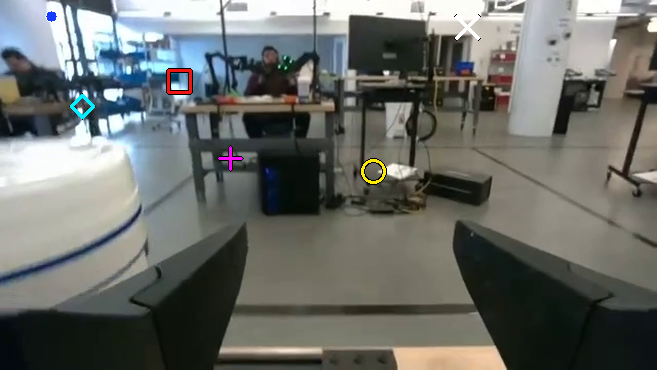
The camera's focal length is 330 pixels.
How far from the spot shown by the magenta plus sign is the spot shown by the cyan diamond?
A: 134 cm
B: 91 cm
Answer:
A
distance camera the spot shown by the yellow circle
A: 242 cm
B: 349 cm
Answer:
B
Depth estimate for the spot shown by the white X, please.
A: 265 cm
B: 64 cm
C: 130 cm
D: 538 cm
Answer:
D
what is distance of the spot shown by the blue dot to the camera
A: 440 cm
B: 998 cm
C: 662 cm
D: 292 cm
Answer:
A
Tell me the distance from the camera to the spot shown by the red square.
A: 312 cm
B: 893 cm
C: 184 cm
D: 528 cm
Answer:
D
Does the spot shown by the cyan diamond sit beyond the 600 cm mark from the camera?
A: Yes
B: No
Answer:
B
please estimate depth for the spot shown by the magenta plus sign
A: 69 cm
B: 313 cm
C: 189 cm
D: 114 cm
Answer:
B
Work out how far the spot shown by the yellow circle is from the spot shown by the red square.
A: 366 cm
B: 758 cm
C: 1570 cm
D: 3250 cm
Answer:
A
